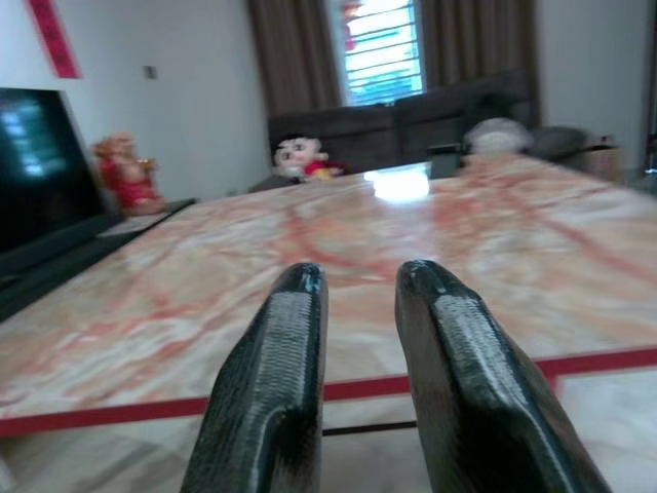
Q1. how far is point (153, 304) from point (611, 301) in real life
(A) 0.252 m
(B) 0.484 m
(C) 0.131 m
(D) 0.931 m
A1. B

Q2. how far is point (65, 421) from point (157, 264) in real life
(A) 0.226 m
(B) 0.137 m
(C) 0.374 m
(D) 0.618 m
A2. C

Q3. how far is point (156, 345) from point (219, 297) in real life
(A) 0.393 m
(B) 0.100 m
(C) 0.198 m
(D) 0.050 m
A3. B

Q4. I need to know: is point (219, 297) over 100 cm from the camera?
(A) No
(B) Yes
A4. A

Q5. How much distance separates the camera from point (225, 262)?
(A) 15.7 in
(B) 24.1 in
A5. B

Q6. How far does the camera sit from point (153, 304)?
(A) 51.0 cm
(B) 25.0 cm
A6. A

